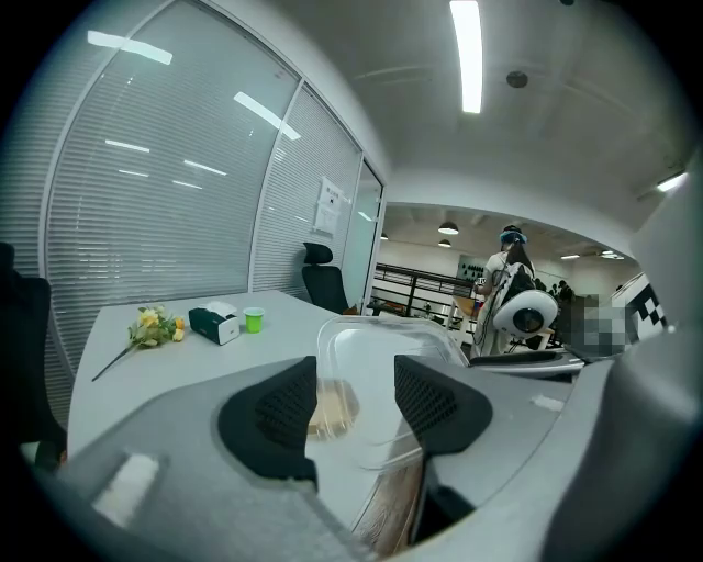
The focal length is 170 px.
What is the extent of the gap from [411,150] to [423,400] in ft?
11.554

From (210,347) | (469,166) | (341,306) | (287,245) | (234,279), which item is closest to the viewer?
(210,347)

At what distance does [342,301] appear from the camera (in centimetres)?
142.0

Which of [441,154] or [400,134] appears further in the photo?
[400,134]

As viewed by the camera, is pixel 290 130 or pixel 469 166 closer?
pixel 290 130

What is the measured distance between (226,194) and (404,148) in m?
3.108

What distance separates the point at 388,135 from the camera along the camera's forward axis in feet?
7.298

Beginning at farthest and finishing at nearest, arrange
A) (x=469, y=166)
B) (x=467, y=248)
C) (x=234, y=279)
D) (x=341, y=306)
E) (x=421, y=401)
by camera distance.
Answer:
(x=467, y=248) → (x=469, y=166) → (x=341, y=306) → (x=234, y=279) → (x=421, y=401)

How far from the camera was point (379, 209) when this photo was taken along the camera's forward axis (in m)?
2.647

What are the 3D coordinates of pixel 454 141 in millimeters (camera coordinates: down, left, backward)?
(-2370, -1728, -2119)

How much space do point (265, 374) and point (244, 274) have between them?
1055 millimetres

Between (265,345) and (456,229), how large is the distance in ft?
14.139

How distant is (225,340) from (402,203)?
2.919m

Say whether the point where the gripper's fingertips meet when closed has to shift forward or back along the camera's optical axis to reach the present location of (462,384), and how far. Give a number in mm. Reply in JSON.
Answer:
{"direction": "back", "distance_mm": 60}

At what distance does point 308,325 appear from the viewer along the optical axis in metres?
0.679

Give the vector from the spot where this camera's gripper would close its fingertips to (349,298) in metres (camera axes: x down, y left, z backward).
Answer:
(0.229, 0.067, -2.198)

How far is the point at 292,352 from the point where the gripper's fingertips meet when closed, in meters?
0.449

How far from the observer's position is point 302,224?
1.250 m

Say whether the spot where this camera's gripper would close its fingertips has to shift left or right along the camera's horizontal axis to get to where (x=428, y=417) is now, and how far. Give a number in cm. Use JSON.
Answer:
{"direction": "right", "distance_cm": 2.6}

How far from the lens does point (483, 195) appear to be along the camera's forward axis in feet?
6.601

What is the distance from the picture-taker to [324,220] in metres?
1.451

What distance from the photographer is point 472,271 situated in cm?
370.2

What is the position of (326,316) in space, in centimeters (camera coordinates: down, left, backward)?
(19.5, 13.6, -81.2)

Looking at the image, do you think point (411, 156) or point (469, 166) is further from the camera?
point (411, 156)

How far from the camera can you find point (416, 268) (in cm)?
415.6

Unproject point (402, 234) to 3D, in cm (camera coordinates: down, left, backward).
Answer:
(-116.5, -129.3, -425.7)

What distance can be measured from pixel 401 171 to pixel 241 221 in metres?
2.782
